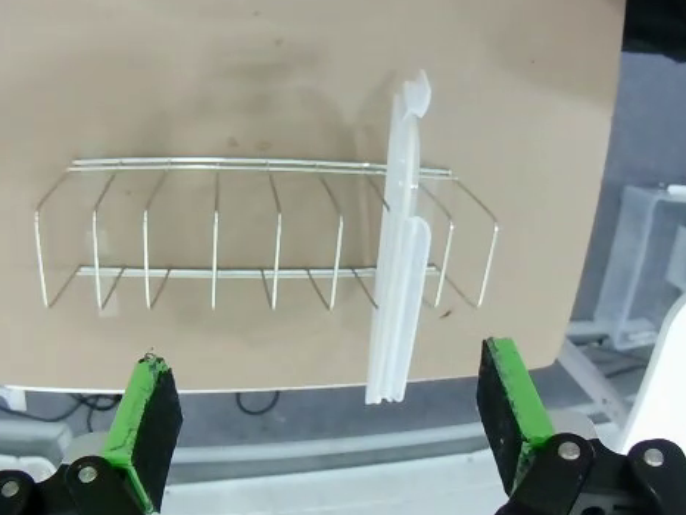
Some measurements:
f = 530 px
**Distance of point [644, 0] from the lens? Roughly is fine. Tell me briefly.**
40cm from the camera.

**Distance of point [476, 186] from the lens? Roughly is fine. Tell me briefly.**
43cm from the camera.

**Distance of point [8, 383] from the lens? Roughly is fine. Tell me briefly.**
43cm from the camera.

